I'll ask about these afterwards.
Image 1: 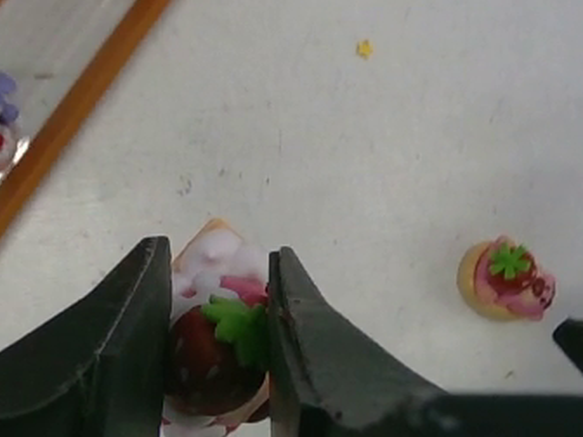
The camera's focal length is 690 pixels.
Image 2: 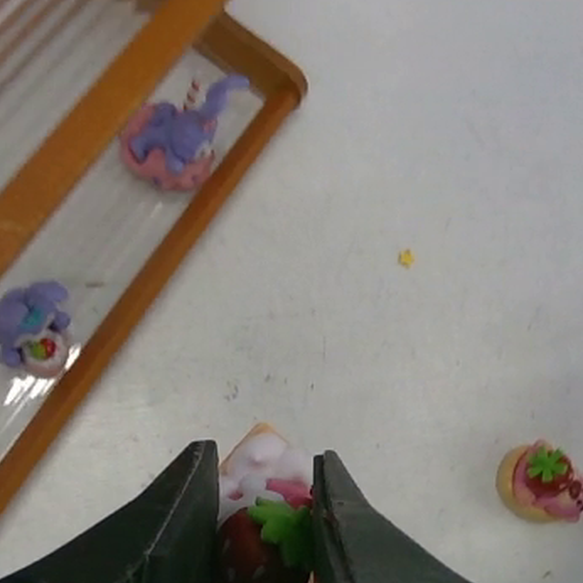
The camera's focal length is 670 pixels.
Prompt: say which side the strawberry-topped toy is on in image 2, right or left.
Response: right

